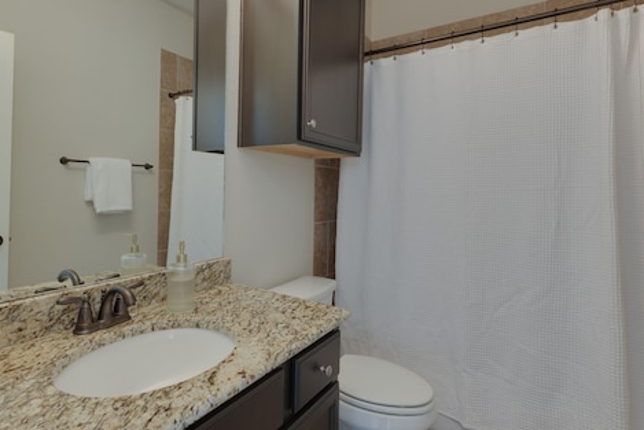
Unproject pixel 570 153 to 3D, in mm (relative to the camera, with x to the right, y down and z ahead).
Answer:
(963, -252, 1430)

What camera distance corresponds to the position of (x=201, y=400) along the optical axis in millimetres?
606

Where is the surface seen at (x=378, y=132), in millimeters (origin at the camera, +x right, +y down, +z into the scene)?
(284, -437, 1796)

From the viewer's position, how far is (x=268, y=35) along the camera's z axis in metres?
1.20

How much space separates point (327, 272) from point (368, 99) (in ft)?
3.30

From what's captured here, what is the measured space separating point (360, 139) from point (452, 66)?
1.76 ft

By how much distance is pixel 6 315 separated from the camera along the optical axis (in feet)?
2.44

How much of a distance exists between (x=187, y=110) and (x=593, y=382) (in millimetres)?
1787

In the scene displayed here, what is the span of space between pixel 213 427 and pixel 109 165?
2.40ft

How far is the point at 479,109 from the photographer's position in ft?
5.17

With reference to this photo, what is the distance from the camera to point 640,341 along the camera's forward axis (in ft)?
4.61

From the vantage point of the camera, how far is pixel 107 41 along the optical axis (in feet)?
2.93

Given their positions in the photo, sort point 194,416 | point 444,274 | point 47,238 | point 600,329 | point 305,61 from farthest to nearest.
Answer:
point 444,274 > point 600,329 > point 305,61 > point 47,238 > point 194,416

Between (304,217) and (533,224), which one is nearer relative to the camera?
(533,224)

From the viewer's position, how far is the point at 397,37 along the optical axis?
2277 mm

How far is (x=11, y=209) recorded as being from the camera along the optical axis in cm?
77

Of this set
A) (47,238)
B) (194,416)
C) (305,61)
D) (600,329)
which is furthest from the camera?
(600,329)

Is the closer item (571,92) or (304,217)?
(571,92)

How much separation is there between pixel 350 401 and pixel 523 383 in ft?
2.43

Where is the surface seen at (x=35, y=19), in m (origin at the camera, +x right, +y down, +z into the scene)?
(-0.71, -0.48, 0.75)

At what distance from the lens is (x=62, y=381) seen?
700mm

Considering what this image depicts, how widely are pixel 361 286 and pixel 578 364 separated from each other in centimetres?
91

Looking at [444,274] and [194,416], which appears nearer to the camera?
[194,416]
